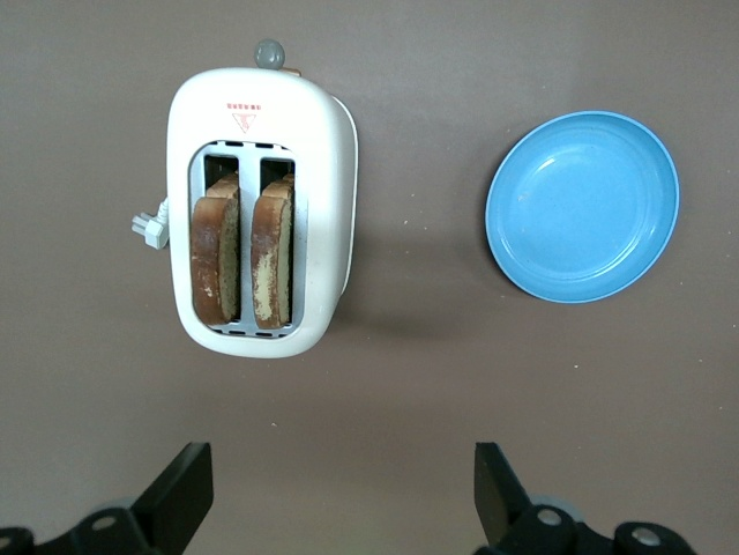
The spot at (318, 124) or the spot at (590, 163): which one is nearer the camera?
It's the spot at (318, 124).
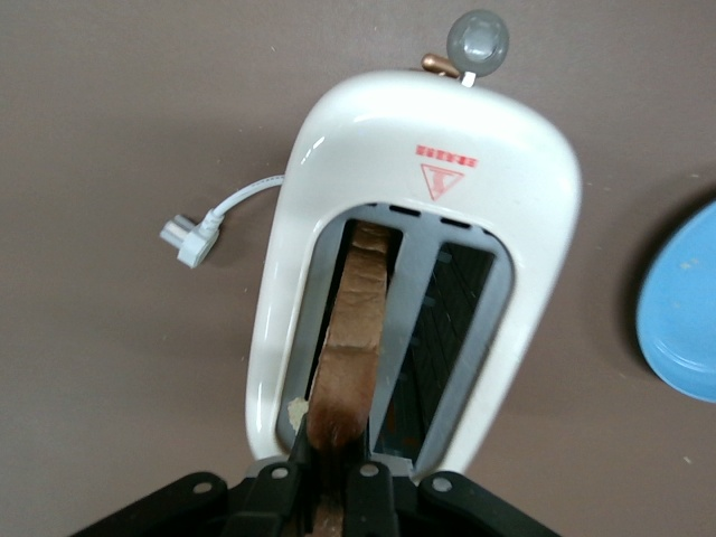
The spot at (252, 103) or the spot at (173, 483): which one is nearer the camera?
It's the spot at (173, 483).
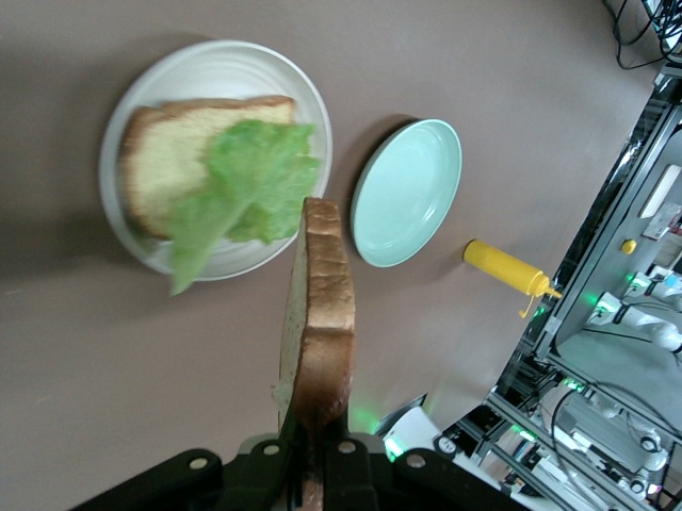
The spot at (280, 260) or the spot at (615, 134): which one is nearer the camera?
It's the spot at (280, 260).
